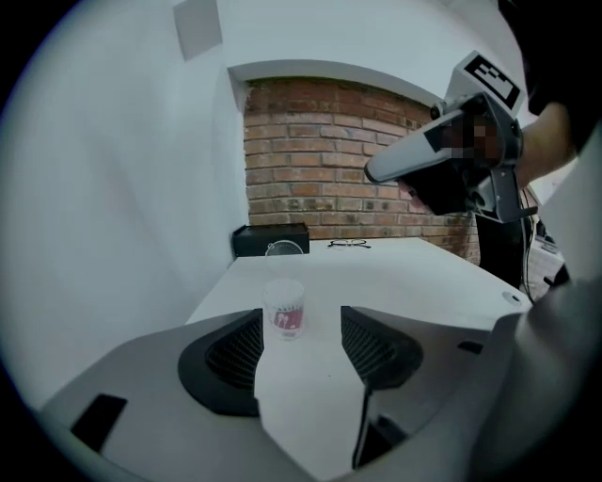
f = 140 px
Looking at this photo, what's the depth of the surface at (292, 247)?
roughly 0.436 m
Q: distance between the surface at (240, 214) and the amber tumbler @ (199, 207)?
not in frame
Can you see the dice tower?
no
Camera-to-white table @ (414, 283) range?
roughly 0.276 m
